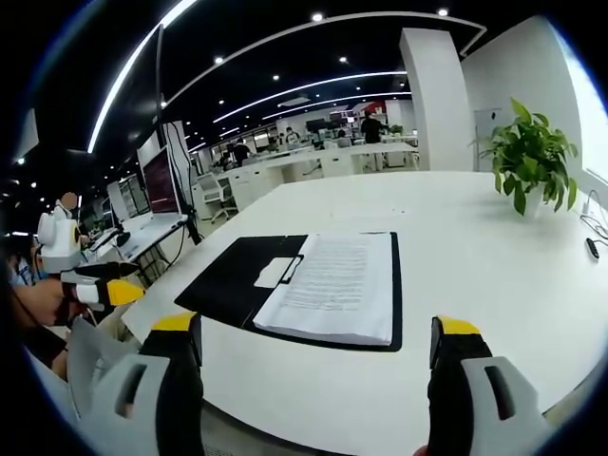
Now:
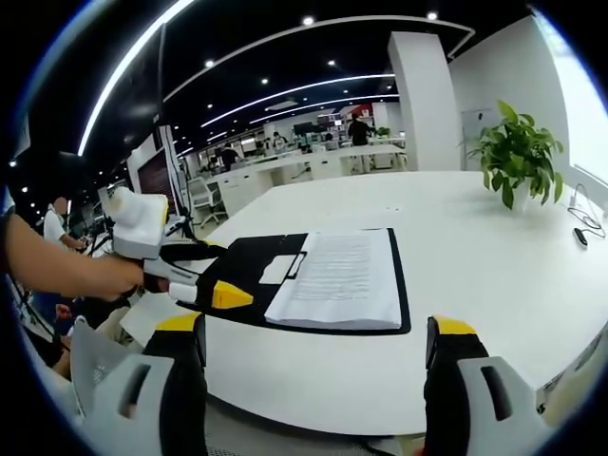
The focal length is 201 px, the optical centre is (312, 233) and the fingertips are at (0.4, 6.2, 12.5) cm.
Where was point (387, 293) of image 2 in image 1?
[380, 304]
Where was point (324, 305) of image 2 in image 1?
[313, 314]
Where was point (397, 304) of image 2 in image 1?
[390, 318]
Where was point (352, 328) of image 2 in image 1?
[340, 341]
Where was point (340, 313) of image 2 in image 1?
[328, 324]
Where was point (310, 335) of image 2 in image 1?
[298, 345]
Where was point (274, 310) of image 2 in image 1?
[263, 315]
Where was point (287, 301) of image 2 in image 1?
[277, 307]
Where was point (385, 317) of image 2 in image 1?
[374, 332]
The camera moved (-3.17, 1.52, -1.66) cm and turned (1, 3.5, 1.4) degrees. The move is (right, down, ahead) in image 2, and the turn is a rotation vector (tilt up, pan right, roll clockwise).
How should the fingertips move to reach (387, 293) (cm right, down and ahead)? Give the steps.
In image 1: (380, 304)
Lens distortion: small
With the camera's turn undone = (380, 304) rotated by (-1, -3.5, -1.4) degrees = (369, 305)
Disparity in x = 369 − 387 = -18 px
Pixels from centre = 369 − 312 = 57 px
Depth = (focal length × move right − pixels from centre × move ahead) ÷ disparity = (201 × (-3.17) − 57 × (-1.66)) ÷ (-18) = (-637.17 − (-94.62)) ÷ (-18) = -542.55 ÷ (-18) = 30.1 cm
Right of the camera ≈ 12.2 cm
Down from the camera ≈ 9.7 cm
Offset = (right, down, depth) − fingertips = (12.2, 9.7, 30.1) − (0.4, 6.2, 12.5) = (11.8, 3.5, 17.6) cm
Between the fingers? no
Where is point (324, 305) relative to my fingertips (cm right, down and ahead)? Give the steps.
In image 1: (313, 314)
Lens distortion: small
With the camera's turn undone = (313, 314) rotated by (-1, -3.5, -1.4) degrees = (303, 318)
Disparity in x = 303 − 324 = -21 px
Pixels from centre = 303 − 312 = -9 px
Depth = (focal length × move right − pixels from centre × move ahead) ÷ disparity = (201 × (-3.17) − (-9) × (-1.66)) ÷ (-21) = (-637.17 − 14.94) ÷ (-21) = -652.11 ÷ (-21) = 31.1 cm
Right of the camera ≈ 2.0 cm
Down from the camera ≈ 11.7 cm
Offset = (right, down, depth) − fingertips = (2.0, 11.7, 31.1) − (0.4, 6.2, 12.5) = (1.6, 5.5, 18.6) cm
Between the fingers? no
